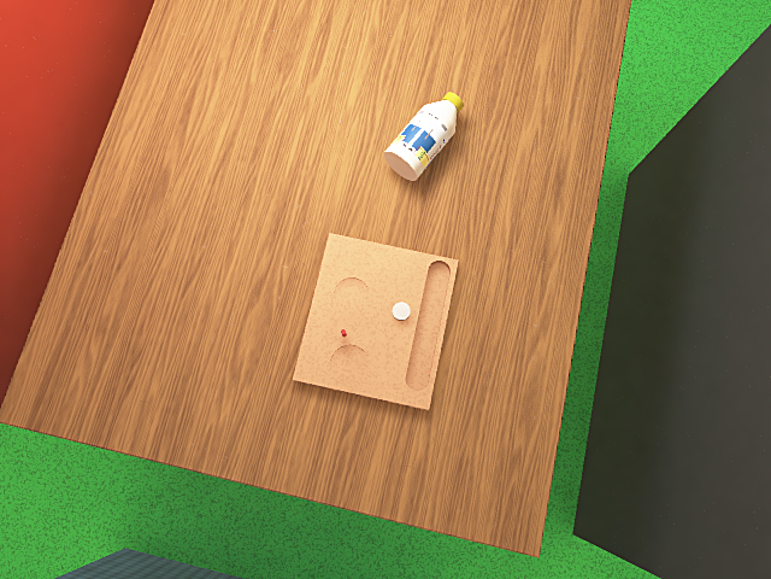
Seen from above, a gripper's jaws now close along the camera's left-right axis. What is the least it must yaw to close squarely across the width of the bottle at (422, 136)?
around 36°
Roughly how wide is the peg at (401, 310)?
around 24 millimetres
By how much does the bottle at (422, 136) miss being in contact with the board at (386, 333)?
around 98 millimetres
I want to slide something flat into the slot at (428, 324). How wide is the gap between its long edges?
around 30 millimetres
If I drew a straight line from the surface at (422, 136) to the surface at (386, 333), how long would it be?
around 267 millimetres
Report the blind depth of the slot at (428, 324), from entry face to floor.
around 12 millimetres
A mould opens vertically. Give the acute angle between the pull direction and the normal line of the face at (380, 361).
around 0°
